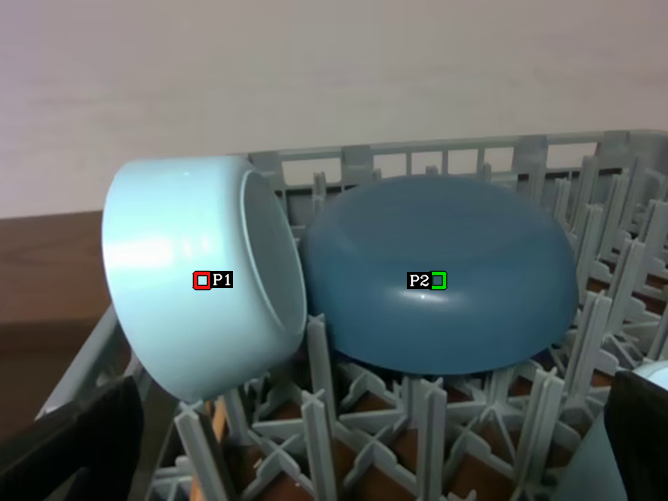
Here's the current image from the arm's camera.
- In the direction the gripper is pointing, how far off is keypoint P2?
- approx. 14.6 centimetres
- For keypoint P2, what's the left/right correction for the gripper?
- 3.2 centimetres right
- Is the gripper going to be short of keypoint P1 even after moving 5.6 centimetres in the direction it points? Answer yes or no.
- yes
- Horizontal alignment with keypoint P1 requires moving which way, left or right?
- left
